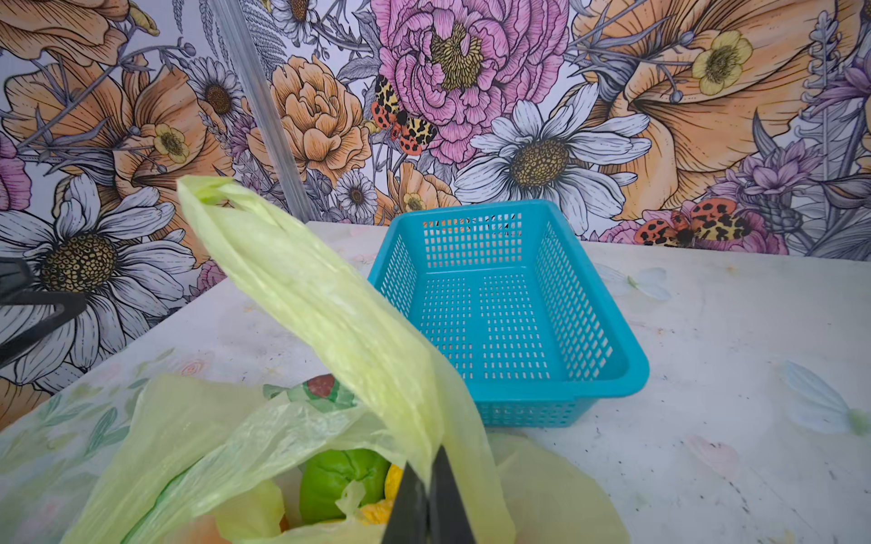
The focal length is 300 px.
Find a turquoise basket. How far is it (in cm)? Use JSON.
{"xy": [488, 274], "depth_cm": 53.3}
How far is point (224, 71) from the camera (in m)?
0.662
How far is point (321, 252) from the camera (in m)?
0.100
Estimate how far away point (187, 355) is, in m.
0.487
